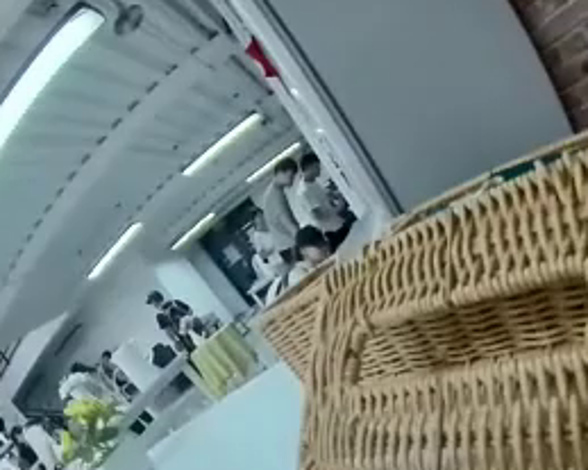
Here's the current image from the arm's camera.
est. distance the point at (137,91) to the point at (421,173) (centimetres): 333.3
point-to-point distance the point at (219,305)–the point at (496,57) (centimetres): 503.7
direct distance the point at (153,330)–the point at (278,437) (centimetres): 580.7
